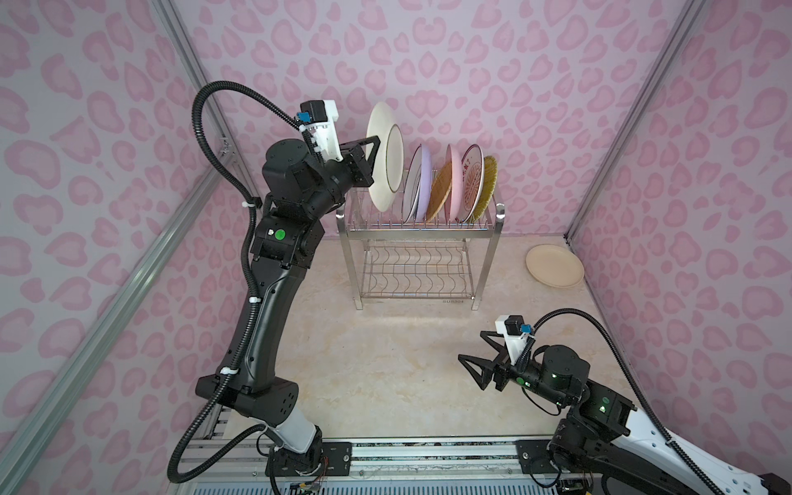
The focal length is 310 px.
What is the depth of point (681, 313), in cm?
78.5
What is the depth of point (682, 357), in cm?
78.1
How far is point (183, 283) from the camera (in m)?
0.784
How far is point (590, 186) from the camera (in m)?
1.087
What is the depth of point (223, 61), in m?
0.785
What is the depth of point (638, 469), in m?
0.568
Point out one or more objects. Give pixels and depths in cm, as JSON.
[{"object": "brown woven bamboo plate", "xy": [439, 188], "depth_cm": 86.3}, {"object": "green rimmed woven bamboo plate", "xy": [491, 186], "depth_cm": 72.4}, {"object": "white plate orange sunburst", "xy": [472, 166], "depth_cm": 82.3}, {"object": "pink bear plate", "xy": [451, 213], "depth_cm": 74.4}, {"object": "purple bear plate", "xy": [426, 171], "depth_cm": 69.8}, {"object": "stainless steel dish rack", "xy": [387, 260], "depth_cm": 110.3}]
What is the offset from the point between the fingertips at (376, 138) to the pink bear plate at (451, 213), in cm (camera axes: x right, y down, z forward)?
16.3, 10.9, 17.7
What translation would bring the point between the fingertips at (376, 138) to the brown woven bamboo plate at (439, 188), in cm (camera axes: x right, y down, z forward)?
14.6, 1.9, 29.6
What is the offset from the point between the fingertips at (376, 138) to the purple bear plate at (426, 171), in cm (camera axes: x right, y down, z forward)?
10.0, 2.1, 13.2
